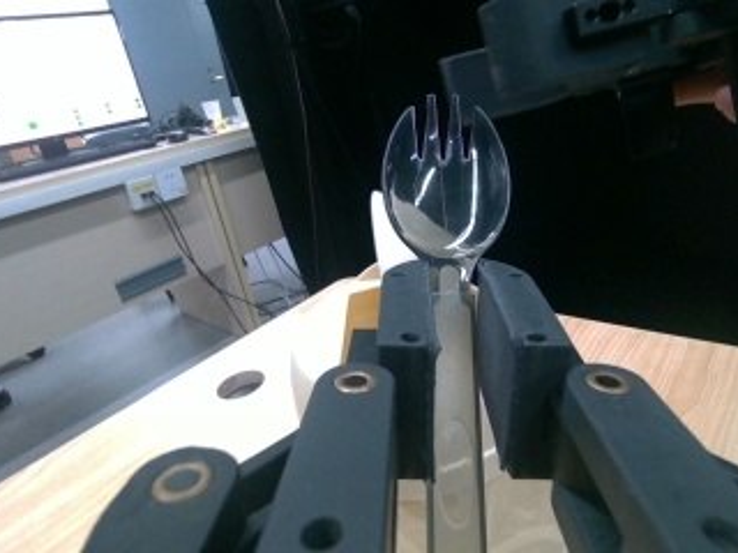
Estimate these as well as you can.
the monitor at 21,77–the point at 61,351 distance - 1.00 metres
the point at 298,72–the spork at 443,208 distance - 1.36 metres
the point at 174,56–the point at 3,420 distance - 2.06 metres
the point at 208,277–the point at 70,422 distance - 0.59 metres
